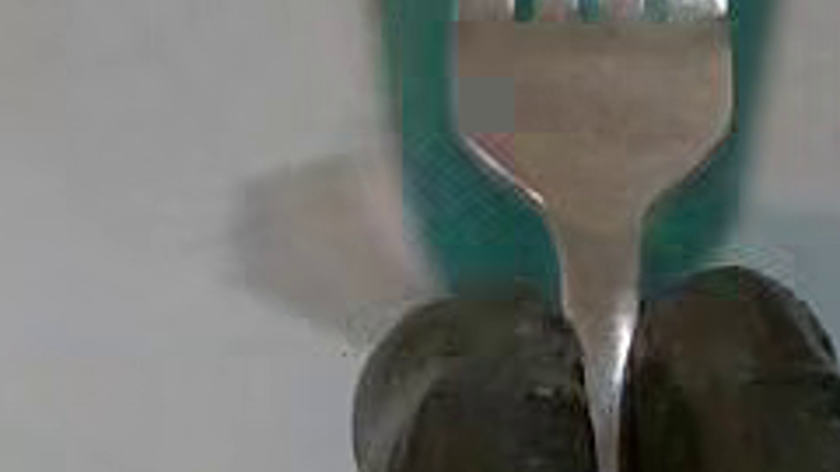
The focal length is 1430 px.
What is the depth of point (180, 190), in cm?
30.5
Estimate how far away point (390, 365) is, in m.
0.087
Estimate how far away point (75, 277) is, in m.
0.273
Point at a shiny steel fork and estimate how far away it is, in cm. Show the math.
Location: (596, 106)
Endpoints: (460, 120), (729, 120)
Size in the image = 729 - 460 = 269 px
Real size ~ 2.3 cm
Distance from the camera = focal length * real size / size in the image = 1430 * 2.3 / 269 = 12.2 cm
